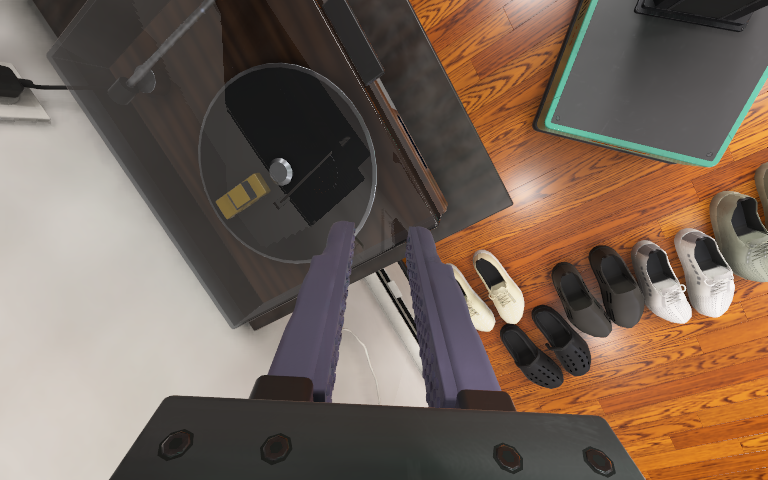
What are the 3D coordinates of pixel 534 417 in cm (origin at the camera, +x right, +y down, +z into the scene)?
(2.8, 3.2, 6.0)

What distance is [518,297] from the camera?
114.2 cm

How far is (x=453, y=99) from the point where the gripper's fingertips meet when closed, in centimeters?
29.8

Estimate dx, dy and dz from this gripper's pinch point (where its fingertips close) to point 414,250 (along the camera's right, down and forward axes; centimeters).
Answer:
(1.5, 0.5, -2.7)

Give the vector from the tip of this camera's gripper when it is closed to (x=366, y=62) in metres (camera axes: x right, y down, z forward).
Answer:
(-0.014, -0.162, 0.133)

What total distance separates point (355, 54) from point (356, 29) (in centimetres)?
2.0

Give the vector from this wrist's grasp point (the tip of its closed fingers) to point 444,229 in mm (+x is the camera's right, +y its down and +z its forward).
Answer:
(83, -14, 277)

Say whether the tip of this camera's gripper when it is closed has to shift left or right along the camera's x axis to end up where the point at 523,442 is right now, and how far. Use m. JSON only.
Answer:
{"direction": "right", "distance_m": 0.025}

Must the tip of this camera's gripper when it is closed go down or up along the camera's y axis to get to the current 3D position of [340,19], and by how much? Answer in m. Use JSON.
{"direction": "up", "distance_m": 0.198}

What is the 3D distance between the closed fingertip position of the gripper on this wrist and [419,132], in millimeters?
288

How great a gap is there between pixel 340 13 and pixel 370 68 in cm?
5.3

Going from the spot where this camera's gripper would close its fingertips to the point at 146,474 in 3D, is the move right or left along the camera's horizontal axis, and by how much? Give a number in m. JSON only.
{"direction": "left", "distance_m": 0.032}

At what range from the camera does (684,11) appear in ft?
2.24

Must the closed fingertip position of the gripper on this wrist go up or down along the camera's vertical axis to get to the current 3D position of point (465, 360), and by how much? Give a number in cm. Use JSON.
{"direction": "down", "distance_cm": 3.2}

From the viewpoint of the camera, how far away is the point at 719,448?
1184 millimetres

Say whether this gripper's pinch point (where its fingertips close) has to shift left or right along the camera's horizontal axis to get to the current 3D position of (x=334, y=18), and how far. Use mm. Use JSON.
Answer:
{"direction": "left", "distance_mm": 43}

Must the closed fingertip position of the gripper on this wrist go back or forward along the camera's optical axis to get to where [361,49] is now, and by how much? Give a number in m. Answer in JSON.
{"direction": "forward", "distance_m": 0.131}

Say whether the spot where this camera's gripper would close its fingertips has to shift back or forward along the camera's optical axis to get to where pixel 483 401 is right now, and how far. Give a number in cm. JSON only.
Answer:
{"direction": "back", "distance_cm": 9.5}

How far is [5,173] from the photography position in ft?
1.27

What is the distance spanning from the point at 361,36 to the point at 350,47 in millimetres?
13
